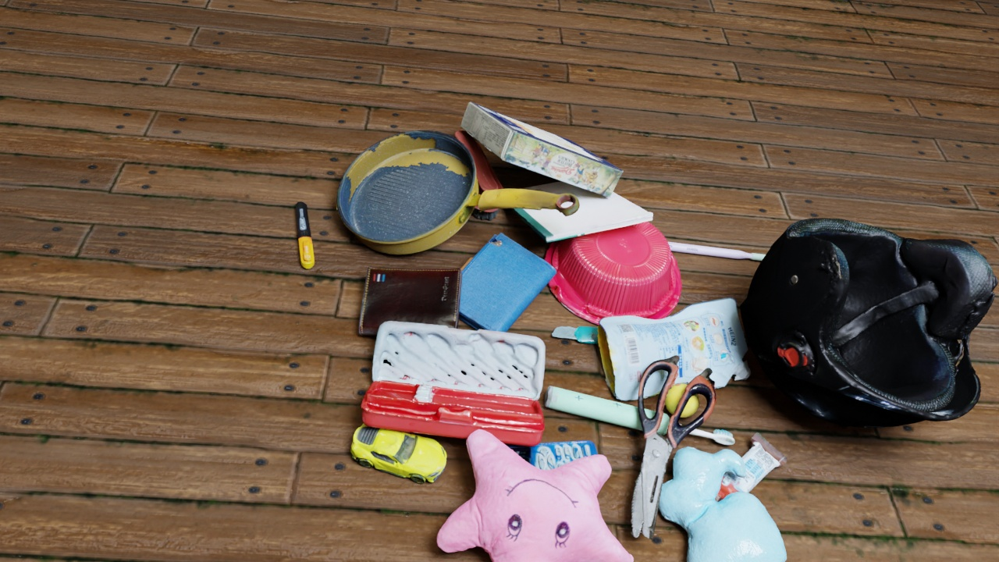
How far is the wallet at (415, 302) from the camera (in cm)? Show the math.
Edges: (361, 302), (459, 303)
Actual span ≈ 12.1 cm
Apparent span = √((459 - 361)² + (303 - 302)²) = 98 px
Focal length ≈ 720 px
Distance from the camera = focal length × actual span / apparent span = 720 × 12.1 / 98 = 88.9 cm
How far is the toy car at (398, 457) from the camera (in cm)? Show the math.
Edges: (350, 444), (446, 465)
Actual span ≈ 10.6 cm
Apparent span = √((446 - 350)² + (465 - 444)²) = 98 px
Distance from the camera = focal length × actual span / apparent span = 720 × 10.6 / 98 = 77.9 cm
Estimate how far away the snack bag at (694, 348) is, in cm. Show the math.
Edges: (601, 362), (745, 339)
Actual span ≈ 18.1 cm
Apparent span = √((745 - 601)² + (362 - 339)²) = 146 px
Distance from the camera = focal length × actual span / apparent span = 720 × 18.1 / 146 = 89.3 cm
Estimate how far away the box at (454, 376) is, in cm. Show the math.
Edges: (361, 402), (544, 423)
Actual span ≈ 21.0 cm
Apparent span = √((544 - 361)² + (423 - 402)²) = 184 px
Distance from the camera = focal length × actual span / apparent span = 720 × 21.0 / 184 = 82.2 cm
